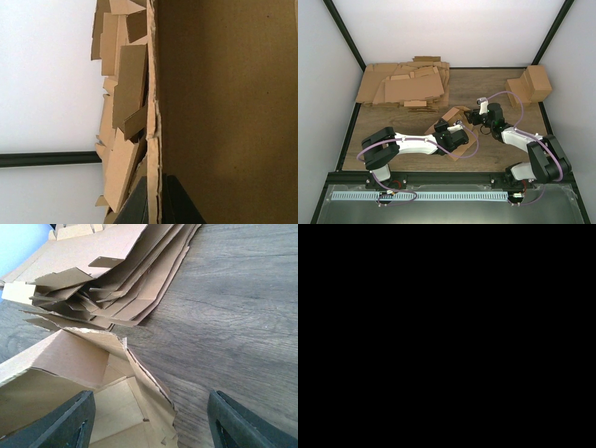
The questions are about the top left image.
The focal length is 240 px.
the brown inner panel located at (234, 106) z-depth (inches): 5.0
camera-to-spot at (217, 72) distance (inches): 5.0
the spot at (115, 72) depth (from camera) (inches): 19.9
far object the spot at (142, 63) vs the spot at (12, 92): spot at (12, 92)
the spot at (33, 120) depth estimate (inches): 26.2
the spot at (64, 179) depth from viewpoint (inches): 28.9
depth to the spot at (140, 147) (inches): 9.5
